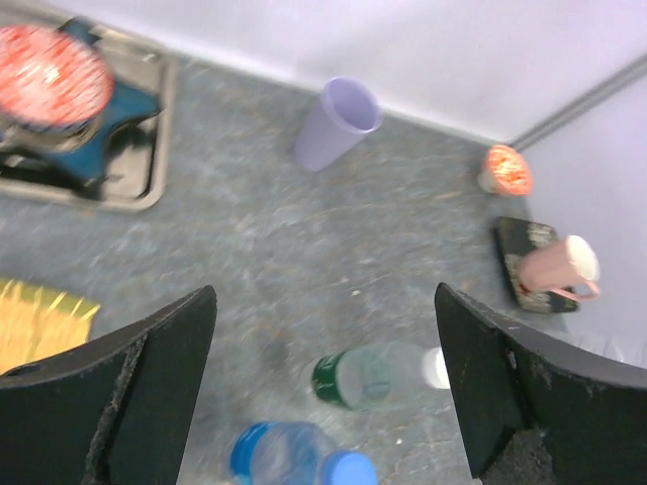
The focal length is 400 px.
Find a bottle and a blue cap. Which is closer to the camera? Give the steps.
Bottle: at (394, 374), depth ≈ 33.8 cm
Blue cap: at (345, 467), depth ≈ 24.5 cm
Comparison: 24.5 < 33.8
Answer: blue cap
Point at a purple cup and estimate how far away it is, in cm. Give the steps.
Position in the image: (334, 136)
Endpoints: (297, 160), (367, 90)
Size in the image = √((367 − 297)² + (160 − 90)²) = 99 px
True size ≈ 14.0 cm
Distance from the camera = focal length × true size / size in the image = 400 × 14.0 / 99 = 56.6 cm
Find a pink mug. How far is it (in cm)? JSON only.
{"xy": [556, 267], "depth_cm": 68.5}
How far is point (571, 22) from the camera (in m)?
0.653
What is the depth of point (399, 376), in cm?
33.4
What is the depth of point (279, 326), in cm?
49.3
